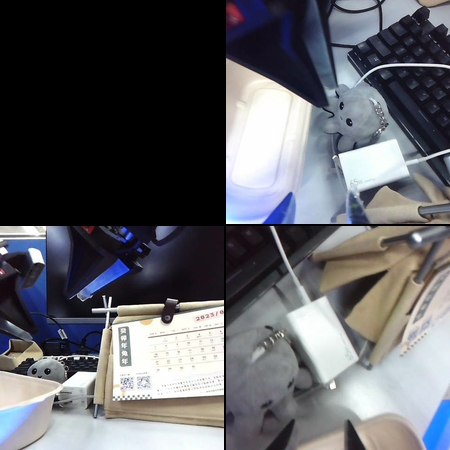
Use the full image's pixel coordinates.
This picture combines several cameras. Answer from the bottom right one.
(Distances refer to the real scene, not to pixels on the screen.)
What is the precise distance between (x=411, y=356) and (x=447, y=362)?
62 mm

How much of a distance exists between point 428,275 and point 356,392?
0.447 ft

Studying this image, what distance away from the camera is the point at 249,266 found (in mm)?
175

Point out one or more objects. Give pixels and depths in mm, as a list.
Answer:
- octopus [249,375]: 130 mm

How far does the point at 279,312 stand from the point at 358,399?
0.12 metres

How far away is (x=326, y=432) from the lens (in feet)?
0.66

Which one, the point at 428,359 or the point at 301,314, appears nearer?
the point at 301,314

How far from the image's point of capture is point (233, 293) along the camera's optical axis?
0.545ft

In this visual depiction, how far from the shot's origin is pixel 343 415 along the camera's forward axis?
21.3cm

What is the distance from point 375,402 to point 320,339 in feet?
0.33

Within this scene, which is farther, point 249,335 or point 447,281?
point 447,281

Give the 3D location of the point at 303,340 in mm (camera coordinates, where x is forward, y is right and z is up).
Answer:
(177, -29, -2)

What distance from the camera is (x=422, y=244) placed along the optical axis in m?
0.10

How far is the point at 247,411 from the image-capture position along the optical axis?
13.6 centimetres

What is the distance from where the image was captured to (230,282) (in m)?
0.17

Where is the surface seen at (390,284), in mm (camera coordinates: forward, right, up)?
(153, 38, 38)

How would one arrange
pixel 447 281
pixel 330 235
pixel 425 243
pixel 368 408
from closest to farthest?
pixel 425 243, pixel 447 281, pixel 368 408, pixel 330 235

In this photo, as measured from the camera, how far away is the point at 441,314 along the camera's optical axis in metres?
0.24
